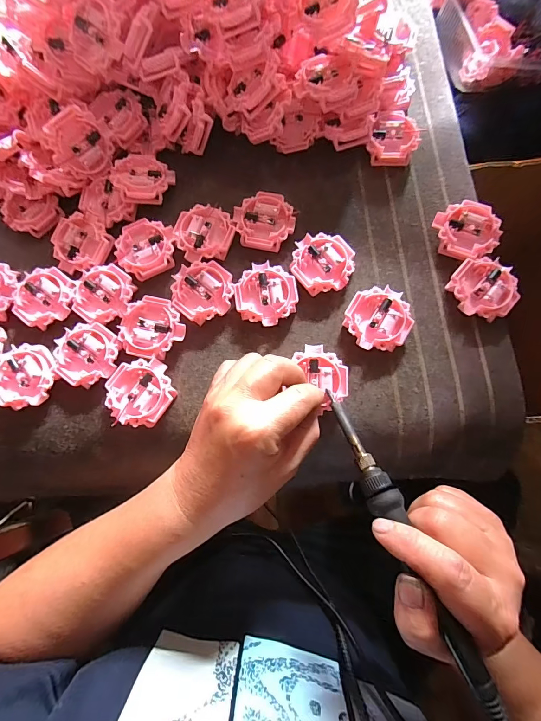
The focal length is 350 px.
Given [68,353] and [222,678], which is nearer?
[222,678]

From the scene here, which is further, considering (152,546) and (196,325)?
(196,325)

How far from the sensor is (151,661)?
242mm

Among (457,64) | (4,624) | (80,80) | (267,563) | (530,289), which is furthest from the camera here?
(530,289)

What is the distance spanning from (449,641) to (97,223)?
15.46 inches

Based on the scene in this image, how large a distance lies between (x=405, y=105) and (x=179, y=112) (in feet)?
0.700

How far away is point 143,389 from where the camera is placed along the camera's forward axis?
10.97 inches

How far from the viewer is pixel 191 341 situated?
0.300 m

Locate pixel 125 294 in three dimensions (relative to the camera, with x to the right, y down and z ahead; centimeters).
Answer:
(-12.4, -5.7, 29.8)

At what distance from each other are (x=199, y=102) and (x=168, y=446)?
297mm

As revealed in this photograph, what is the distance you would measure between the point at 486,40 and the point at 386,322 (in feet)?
1.849

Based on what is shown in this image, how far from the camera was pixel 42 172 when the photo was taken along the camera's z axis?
30.5 centimetres

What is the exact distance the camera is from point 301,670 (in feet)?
0.876

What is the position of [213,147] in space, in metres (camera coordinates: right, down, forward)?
(-0.055, -0.206, 0.334)

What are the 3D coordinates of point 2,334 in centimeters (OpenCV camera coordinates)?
(-23.5, -2.3, 30.2)

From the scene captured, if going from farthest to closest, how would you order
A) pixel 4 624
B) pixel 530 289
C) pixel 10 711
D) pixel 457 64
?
pixel 530 289 > pixel 457 64 > pixel 4 624 > pixel 10 711

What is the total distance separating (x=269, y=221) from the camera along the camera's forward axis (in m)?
0.309

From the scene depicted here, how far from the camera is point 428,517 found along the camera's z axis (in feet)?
0.692

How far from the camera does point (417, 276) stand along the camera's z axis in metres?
0.305

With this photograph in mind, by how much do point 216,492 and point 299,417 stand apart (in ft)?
0.238

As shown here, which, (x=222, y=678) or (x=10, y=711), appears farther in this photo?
(x=222, y=678)

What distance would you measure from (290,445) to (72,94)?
361mm

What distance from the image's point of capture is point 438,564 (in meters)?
0.183
